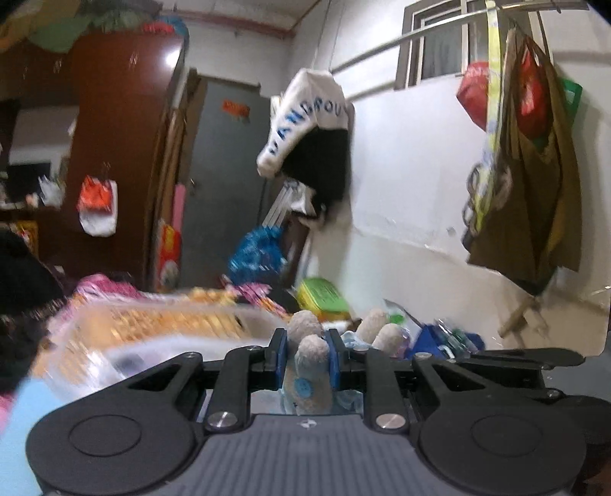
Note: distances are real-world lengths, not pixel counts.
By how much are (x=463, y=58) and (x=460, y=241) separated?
2.588ft

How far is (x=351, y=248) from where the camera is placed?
128.6cm

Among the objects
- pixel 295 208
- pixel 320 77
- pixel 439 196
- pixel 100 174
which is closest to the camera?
pixel 439 196

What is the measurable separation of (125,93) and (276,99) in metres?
1.25

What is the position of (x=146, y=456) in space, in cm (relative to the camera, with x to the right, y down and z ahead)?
(-3.3, 3.8, 4.3)

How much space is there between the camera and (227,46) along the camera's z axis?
2100mm

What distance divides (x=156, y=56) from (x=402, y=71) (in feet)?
6.14

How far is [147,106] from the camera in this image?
1660 mm

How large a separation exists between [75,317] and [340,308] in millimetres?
1074

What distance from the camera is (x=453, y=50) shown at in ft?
2.63

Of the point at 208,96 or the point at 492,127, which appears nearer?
the point at 492,127

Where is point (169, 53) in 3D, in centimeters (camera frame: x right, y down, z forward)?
(-107.0, -173.4, 155.8)

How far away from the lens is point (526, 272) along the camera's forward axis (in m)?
0.44

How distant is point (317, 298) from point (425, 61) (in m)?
1.23

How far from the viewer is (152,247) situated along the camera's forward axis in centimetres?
218.0

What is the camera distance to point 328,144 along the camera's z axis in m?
1.27

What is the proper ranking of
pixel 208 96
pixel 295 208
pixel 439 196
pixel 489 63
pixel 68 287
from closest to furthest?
pixel 489 63
pixel 439 196
pixel 68 287
pixel 295 208
pixel 208 96

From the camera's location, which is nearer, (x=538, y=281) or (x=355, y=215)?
(x=538, y=281)

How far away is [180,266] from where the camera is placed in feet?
7.95

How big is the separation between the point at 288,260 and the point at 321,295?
0.48m

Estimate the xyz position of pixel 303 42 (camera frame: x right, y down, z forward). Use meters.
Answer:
(-0.012, -2.113, 1.983)

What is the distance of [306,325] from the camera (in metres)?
0.14

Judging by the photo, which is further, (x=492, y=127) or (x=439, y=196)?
(x=439, y=196)
